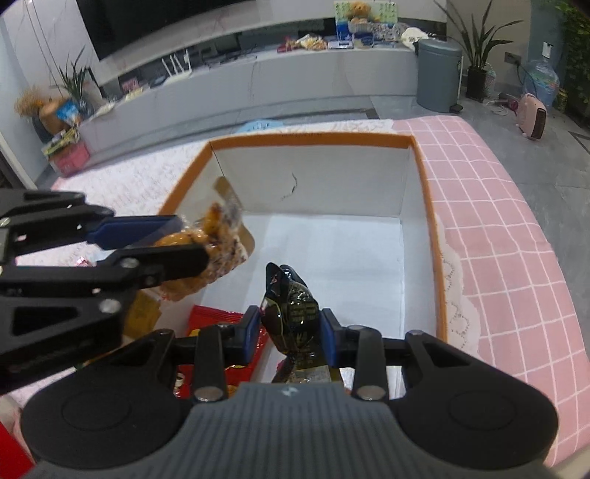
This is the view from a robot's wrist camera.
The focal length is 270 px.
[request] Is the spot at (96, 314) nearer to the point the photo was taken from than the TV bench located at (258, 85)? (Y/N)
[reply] Y
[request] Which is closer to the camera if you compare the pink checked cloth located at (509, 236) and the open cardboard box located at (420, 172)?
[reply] The open cardboard box is nearer the lens.
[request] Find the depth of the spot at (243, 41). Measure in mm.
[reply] About 1368 millimeters.
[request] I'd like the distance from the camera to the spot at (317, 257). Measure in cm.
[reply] It's 29.2 centimeters away.
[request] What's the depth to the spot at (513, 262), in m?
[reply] Roughly 0.240 meters from the viewpoint.
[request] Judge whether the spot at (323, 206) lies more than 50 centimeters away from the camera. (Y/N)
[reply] N
